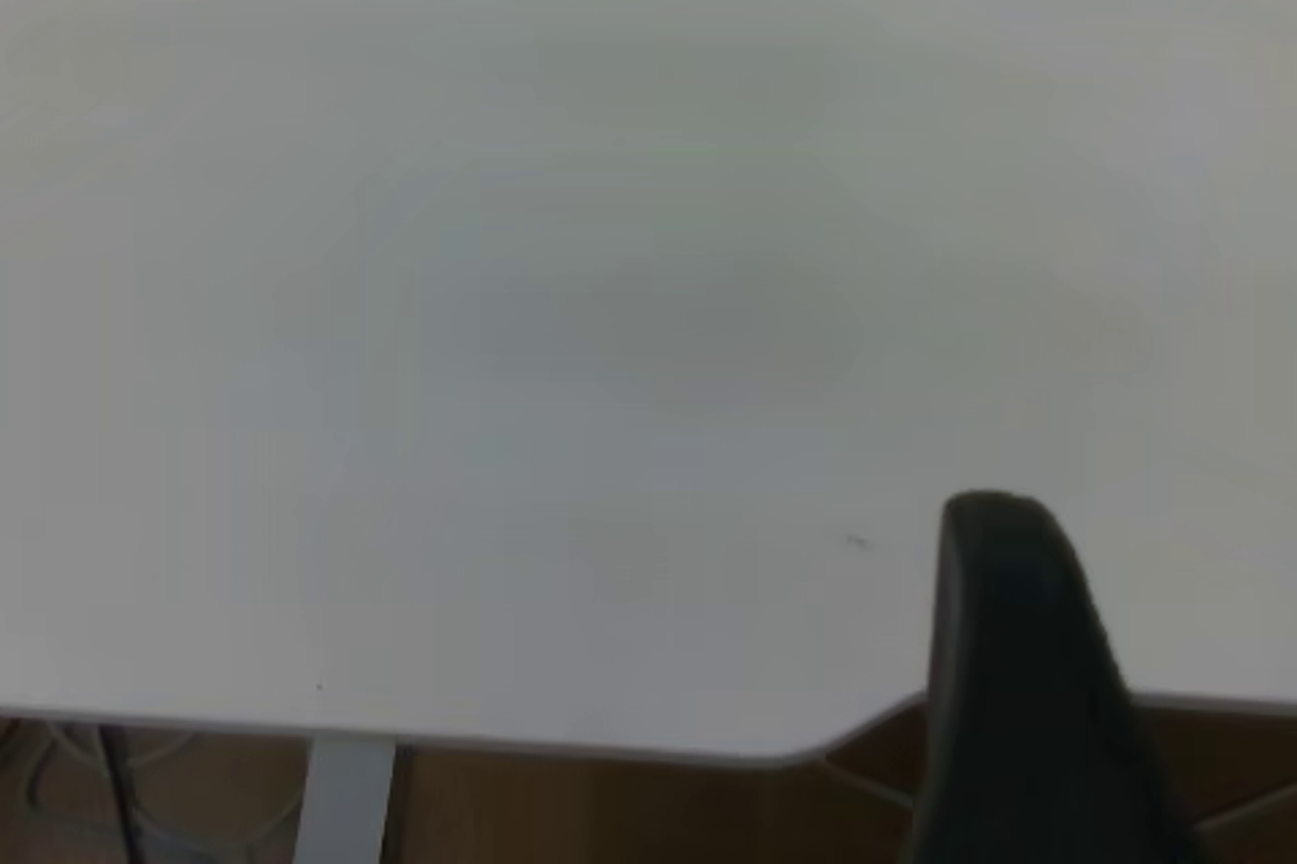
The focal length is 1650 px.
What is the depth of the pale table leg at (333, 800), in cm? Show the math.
Actual size ≈ 5.9 cm
Edges: (305, 797), (386, 808)
Apparent size = √((386 − 305)² + (808 − 797)²) = 82 px
Depth = focal length × actual size ÷ apparent size = 1650 × 5.9 ÷ 82 = 118.7 cm
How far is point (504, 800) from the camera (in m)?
1.197
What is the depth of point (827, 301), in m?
0.496
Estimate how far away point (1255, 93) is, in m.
0.527
